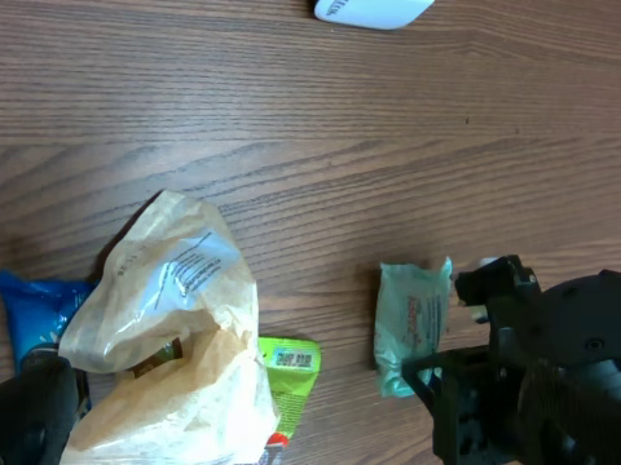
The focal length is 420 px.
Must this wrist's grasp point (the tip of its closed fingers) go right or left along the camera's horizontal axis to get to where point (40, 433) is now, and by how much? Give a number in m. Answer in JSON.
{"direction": "left", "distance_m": 0.047}

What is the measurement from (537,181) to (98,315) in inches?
17.06

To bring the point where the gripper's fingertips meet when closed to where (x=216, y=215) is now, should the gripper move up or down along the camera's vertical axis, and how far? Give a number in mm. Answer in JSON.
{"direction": "up", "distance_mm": 46}

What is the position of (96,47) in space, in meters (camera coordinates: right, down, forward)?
(-0.142, -0.123, 0.270)

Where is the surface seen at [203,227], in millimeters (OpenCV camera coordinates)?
(-71, -3, 277)

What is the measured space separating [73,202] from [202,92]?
0.386 feet

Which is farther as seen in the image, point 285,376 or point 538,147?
point 538,147

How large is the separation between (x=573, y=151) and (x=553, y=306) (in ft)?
1.141

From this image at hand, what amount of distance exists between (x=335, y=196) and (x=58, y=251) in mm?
209

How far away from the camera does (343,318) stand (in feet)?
1.194

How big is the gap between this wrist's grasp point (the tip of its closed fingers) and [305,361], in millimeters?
254

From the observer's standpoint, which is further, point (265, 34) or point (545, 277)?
point (545, 277)

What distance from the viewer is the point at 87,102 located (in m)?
0.270

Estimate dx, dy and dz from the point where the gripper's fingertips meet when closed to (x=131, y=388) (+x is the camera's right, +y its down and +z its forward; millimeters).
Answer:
(-92, 51, 128)

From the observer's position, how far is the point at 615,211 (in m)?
0.512

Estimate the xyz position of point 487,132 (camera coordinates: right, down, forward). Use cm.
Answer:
(17.2, -9.8, 41.8)

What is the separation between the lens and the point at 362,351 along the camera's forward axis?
37.5 centimetres

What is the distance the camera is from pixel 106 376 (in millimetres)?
279

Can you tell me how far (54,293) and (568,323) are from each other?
0.286 m

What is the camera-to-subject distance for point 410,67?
14.78 inches

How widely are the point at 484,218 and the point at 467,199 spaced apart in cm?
3.0

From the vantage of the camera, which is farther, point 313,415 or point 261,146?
point 313,415

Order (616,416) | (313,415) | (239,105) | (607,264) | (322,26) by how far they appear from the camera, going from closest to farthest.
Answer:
(616,416), (239,105), (322,26), (313,415), (607,264)

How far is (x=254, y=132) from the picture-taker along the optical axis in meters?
0.320

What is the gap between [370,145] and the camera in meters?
0.363

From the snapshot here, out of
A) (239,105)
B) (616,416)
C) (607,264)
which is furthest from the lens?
(607,264)

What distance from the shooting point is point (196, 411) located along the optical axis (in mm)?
216
